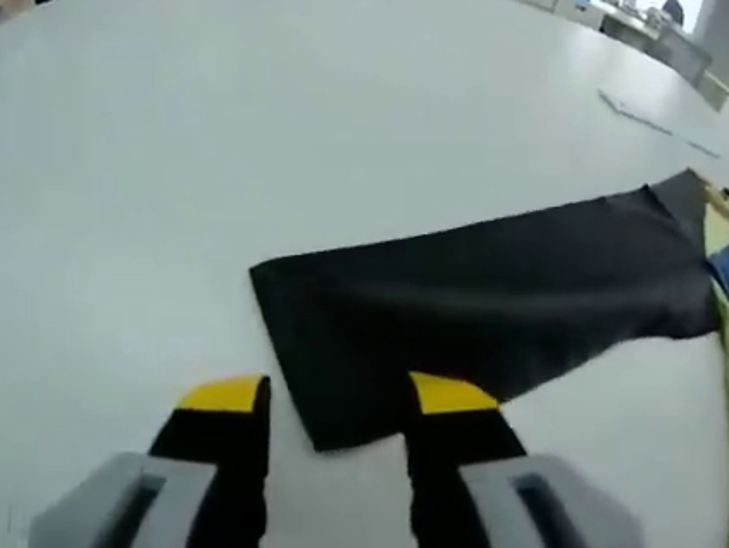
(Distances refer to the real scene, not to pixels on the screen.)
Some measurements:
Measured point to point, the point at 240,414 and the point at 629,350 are 19.6 centimetres apart.
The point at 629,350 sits 16.2 centimetres from the camera.
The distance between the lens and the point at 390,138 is 23.5 centimetres.
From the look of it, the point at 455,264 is 17.9 centimetres from the camera.
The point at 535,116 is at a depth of 29.2 centimetres.
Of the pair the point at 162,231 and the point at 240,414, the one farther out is the point at 162,231.
